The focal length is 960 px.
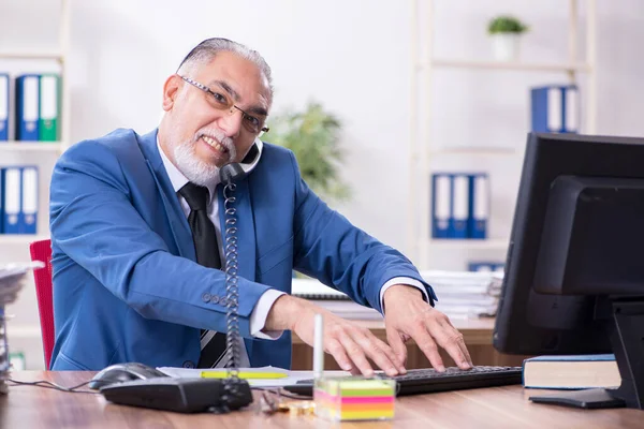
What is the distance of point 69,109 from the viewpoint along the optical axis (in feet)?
15.0

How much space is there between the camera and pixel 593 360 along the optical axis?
60.4 inches

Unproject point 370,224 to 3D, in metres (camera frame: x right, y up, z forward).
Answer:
(0.26, -0.05, 5.09)

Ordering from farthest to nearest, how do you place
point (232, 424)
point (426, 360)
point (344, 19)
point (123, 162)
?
1. point (344, 19)
2. point (426, 360)
3. point (123, 162)
4. point (232, 424)

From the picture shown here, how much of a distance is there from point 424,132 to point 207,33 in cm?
121

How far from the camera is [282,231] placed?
2.15 meters

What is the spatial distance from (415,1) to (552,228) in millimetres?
3784

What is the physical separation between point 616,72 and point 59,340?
4.17 metres

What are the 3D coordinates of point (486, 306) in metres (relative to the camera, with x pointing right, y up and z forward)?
(0.46, -0.25, 2.66)

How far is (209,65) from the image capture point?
6.93 ft

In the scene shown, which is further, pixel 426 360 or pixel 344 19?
pixel 344 19

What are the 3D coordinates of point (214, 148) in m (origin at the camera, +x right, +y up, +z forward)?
(-0.23, 0.14, 2.08)

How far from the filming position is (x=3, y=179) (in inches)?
168

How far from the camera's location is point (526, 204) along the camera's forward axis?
1.33m

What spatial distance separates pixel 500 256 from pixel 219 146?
339 cm

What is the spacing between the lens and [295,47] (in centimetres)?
495

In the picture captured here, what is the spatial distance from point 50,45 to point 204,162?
2.96 metres

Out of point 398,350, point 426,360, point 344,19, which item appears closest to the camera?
point 398,350

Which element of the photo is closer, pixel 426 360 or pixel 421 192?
pixel 426 360

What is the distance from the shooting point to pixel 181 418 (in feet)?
4.11

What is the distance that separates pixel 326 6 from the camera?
4988mm

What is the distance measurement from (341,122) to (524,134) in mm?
1044

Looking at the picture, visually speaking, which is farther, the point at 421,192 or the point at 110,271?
the point at 421,192
